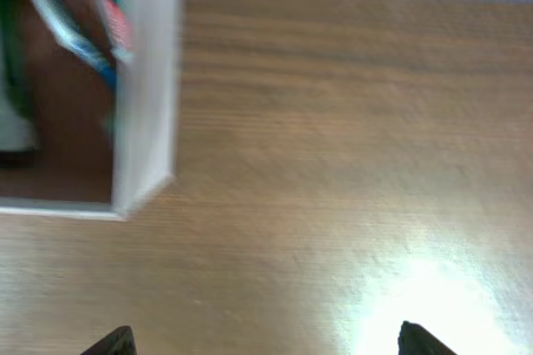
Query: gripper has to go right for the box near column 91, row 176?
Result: No
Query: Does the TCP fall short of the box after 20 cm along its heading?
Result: No
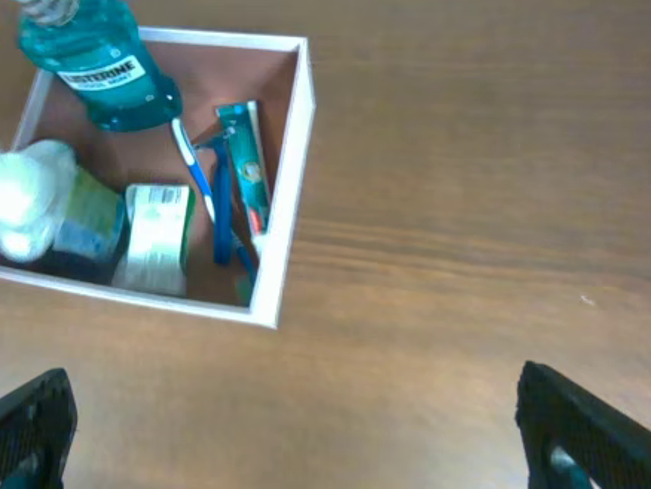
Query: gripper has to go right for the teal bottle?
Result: No
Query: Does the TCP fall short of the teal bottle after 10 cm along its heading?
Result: Yes
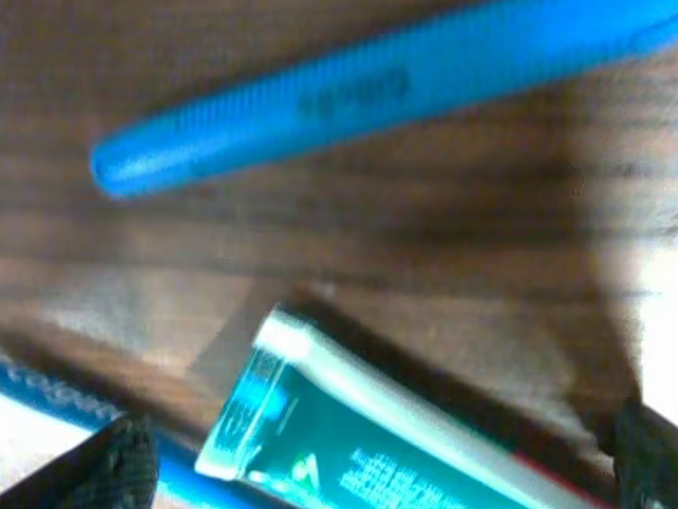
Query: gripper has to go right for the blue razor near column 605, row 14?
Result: Yes
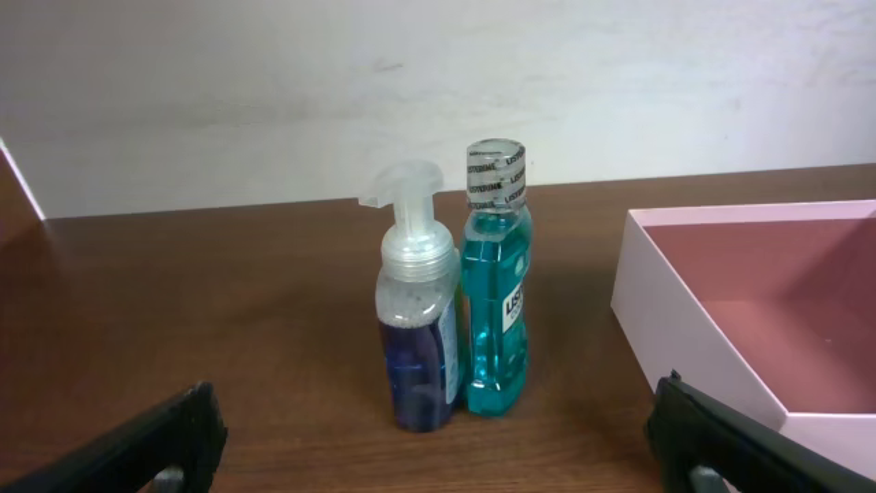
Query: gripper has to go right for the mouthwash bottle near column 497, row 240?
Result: Yes
